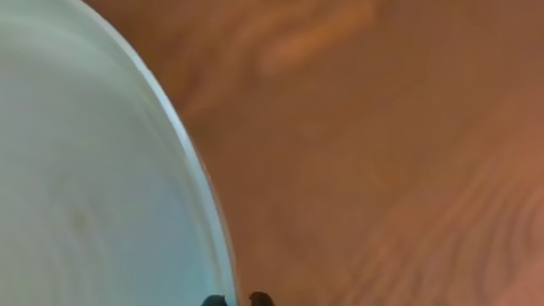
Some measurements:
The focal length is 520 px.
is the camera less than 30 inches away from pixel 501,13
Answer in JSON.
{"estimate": true}
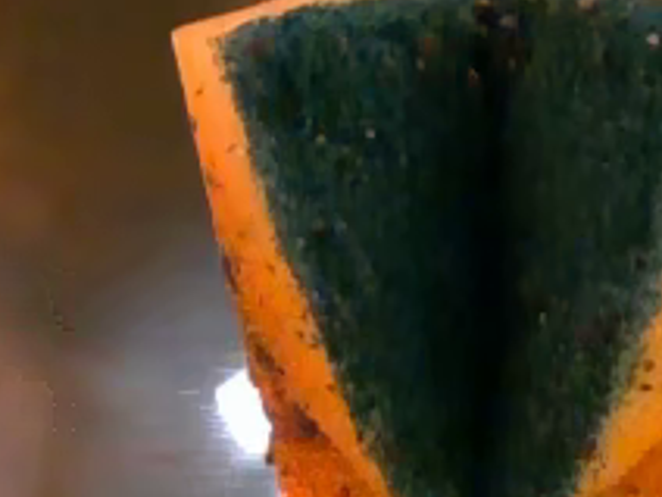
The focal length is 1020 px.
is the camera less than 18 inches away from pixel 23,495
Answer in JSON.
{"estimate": true}
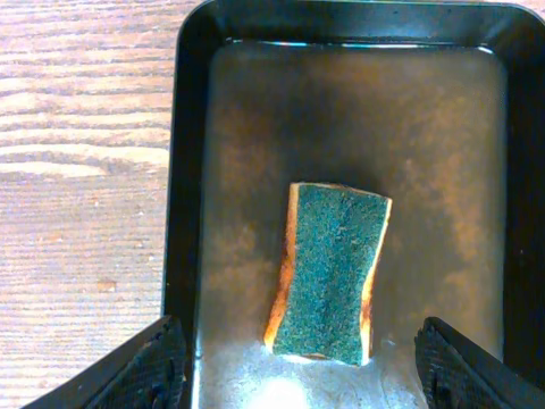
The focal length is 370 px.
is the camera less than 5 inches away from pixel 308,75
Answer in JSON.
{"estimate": false}
